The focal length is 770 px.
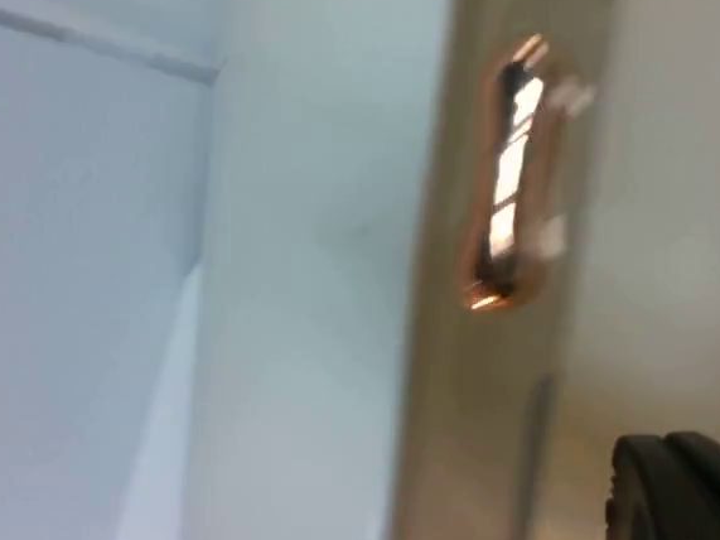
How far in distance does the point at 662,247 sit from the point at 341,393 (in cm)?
20.6

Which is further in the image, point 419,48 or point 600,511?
point 419,48

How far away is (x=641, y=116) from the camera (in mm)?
366

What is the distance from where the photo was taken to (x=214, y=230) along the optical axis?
0.54 metres

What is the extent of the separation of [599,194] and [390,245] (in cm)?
12.4

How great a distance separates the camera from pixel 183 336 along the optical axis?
1.811 ft

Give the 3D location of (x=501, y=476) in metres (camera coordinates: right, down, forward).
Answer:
(0.074, 0.108, 0.406)

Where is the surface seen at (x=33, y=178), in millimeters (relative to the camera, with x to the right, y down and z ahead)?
(-181, -51, 432)

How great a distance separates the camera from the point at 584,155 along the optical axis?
0.38 metres

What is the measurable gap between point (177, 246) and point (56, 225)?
0.10 metres

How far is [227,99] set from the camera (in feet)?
1.73

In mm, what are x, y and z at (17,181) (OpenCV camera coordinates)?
(-187, -48, 425)

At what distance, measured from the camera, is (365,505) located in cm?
45.8

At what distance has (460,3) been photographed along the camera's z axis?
42.1 centimetres

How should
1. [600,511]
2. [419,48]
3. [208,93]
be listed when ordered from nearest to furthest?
[600,511]
[419,48]
[208,93]

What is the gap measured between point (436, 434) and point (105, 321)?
0.23 m

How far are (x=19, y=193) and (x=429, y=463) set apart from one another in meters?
0.27

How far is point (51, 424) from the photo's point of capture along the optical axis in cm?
49.9

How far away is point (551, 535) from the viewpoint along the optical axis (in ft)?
1.27

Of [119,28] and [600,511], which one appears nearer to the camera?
[600,511]

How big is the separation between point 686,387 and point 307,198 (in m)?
0.25

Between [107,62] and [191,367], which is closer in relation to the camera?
[107,62]

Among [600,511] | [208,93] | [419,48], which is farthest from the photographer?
[208,93]
